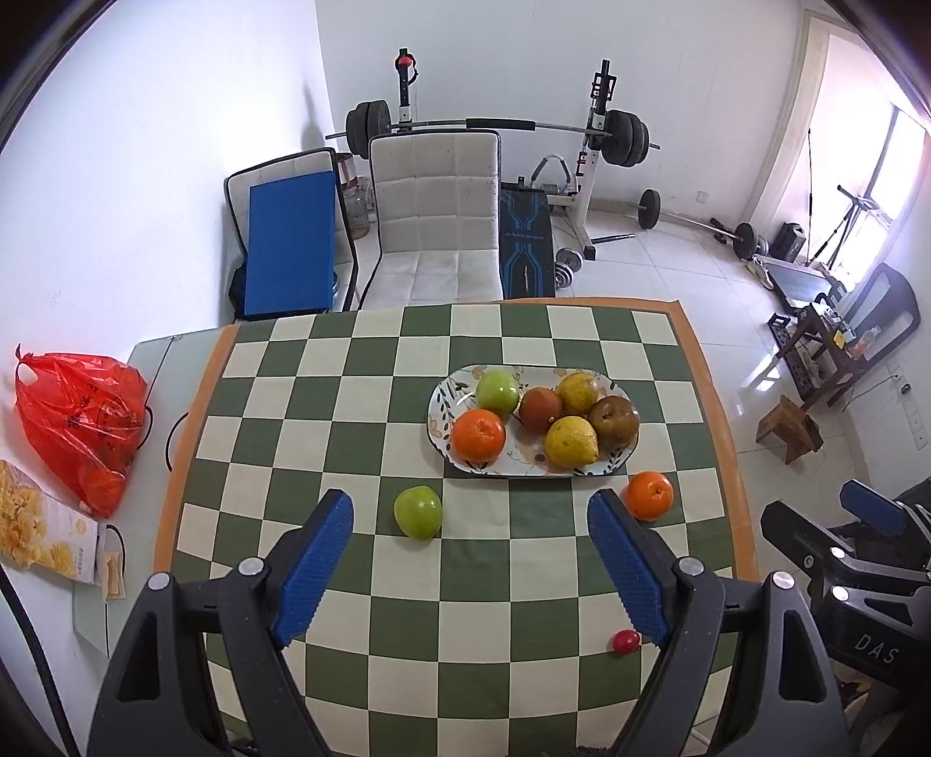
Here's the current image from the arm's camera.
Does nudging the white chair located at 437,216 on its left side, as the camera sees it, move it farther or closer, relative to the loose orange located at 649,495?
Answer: closer
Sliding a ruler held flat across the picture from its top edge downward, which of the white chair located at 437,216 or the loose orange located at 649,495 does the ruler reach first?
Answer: the white chair
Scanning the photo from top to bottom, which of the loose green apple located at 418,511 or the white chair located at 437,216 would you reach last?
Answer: the loose green apple
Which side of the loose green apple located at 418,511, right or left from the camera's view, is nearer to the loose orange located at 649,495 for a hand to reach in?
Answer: right
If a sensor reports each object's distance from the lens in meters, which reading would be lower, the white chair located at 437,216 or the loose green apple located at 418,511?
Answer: the loose green apple
